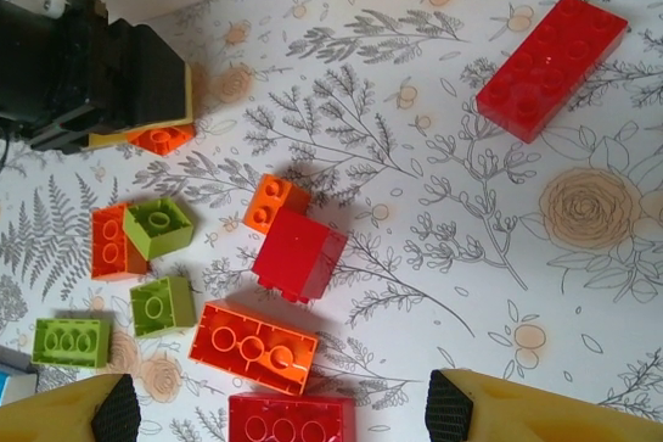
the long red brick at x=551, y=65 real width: 3.4cm.
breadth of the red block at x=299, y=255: 4.1cm.
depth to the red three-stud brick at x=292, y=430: 23.7cm.
